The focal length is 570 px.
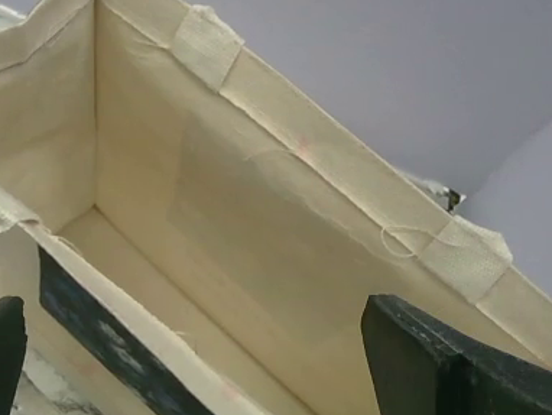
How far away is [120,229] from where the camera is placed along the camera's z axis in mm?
536

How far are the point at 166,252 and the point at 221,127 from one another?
195mm

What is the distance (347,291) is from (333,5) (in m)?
0.357

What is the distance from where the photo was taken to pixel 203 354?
518 mm

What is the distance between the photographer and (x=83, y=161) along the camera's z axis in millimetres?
467

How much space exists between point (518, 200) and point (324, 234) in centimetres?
41.8

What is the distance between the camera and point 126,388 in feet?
1.342

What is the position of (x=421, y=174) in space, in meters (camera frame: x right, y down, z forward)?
(0.190, -0.043, 0.776)

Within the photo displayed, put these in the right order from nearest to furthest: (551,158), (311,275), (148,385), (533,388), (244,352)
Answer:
(533,388) → (148,385) → (311,275) → (244,352) → (551,158)

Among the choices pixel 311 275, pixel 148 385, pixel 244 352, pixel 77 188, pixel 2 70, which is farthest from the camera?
pixel 244 352

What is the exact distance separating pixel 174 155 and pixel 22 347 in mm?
264

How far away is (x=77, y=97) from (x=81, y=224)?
0.550 feet

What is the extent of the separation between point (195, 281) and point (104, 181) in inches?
4.72

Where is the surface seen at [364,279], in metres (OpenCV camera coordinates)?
(0.053, 0.044, 0.352)

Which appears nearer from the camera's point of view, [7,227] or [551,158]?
[7,227]

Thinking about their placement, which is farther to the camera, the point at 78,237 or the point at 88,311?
the point at 78,237

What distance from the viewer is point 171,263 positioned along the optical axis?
515 mm

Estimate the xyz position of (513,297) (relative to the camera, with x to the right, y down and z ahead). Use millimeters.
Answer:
(122, 47, 303)

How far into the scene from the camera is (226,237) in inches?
16.72

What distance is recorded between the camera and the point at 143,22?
0.328m

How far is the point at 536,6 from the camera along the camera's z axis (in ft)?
1.895

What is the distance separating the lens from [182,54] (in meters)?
0.326

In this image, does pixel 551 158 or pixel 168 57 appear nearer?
pixel 168 57
